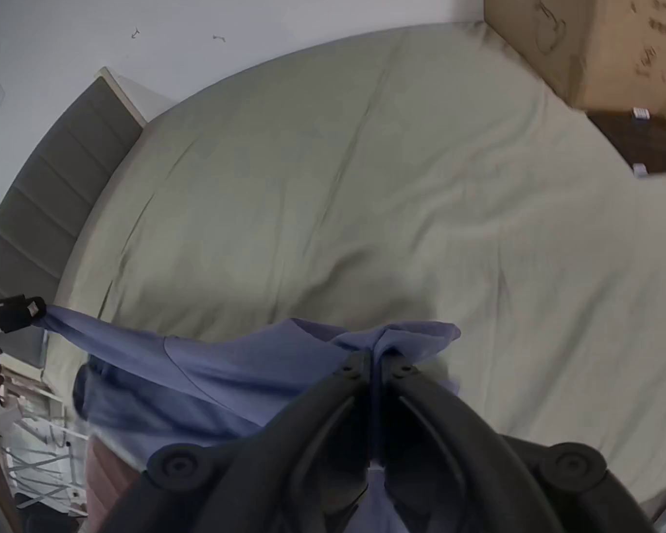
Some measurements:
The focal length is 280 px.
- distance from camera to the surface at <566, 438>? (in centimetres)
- Roughly 15.4 cm.
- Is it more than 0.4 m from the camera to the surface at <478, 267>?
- No.
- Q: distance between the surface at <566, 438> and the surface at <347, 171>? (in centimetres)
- Roughly 41.5 cm.
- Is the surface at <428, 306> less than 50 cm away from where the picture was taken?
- Yes.
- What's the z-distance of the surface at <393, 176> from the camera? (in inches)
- Roughly 13.6 in.
